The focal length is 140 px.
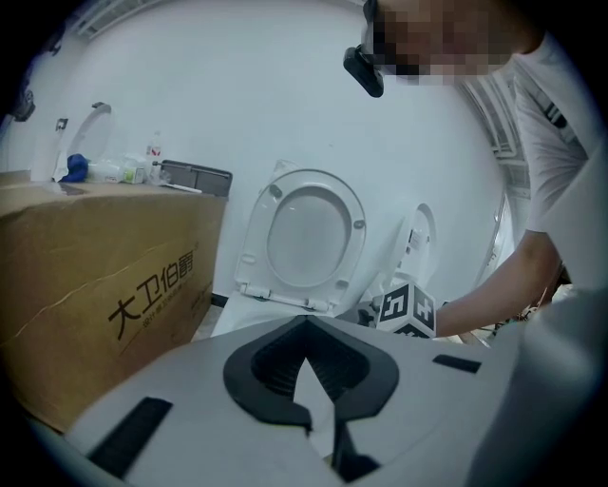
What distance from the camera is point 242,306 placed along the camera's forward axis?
0.379 meters

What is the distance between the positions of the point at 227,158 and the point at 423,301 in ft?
2.691

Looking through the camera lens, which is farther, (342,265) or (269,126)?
(269,126)

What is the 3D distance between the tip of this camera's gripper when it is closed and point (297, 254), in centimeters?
31.9

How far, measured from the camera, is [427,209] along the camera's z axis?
0.735 metres

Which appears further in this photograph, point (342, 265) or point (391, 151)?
point (391, 151)

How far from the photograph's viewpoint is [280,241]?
411 mm

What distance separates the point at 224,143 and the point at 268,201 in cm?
48.0

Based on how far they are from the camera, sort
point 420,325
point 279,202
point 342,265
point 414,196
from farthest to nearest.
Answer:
1. point 414,196
2. point 342,265
3. point 279,202
4. point 420,325

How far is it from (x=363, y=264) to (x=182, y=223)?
88.3cm

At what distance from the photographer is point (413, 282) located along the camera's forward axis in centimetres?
18.0

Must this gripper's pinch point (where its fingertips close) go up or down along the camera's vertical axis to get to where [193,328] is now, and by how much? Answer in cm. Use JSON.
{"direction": "down", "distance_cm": 33.6}

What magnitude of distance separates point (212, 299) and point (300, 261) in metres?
0.690

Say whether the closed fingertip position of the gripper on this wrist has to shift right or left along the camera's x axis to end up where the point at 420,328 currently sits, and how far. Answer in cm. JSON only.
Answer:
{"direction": "right", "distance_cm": 14.2}

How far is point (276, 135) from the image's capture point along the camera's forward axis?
575 millimetres

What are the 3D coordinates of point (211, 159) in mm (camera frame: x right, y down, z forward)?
(-435, -400, 551)

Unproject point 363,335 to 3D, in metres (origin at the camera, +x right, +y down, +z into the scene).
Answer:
(0.037, 0.057, 0.076)

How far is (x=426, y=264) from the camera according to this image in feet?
2.656

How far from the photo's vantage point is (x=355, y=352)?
59mm

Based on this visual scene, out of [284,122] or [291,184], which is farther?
[284,122]

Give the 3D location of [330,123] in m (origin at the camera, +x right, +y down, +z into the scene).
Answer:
(0.133, -0.610, 0.592)

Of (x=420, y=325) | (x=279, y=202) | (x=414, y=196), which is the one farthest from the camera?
(x=414, y=196)

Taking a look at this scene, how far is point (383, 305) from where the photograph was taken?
0.669 ft

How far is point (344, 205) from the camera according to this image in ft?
1.370

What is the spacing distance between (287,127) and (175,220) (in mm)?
619

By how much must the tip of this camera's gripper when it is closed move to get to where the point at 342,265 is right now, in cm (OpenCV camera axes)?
(11.6, 1.7, 33.6)

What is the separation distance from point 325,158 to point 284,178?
1.281 ft
